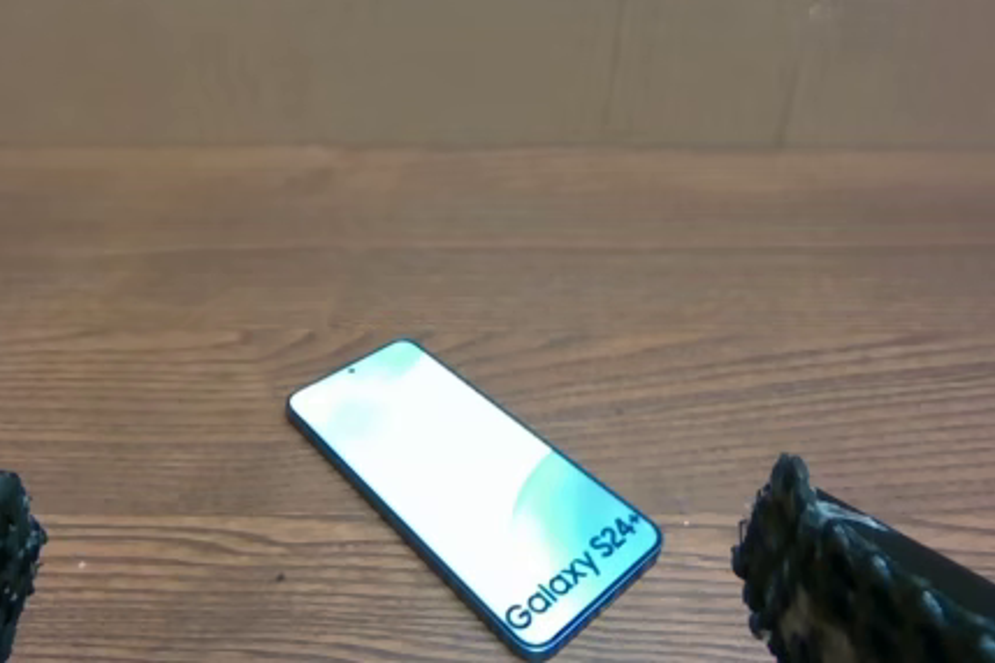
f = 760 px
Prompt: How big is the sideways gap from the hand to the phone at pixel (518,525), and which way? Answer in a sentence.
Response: Relative to the jaws, the side-to-side position of the phone at pixel (518,525) is 4.4 cm right.

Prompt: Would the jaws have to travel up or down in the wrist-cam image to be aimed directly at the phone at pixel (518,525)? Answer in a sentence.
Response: In the camera picture, the jaws need to travel toward the phone at pixel (518,525) by going down.

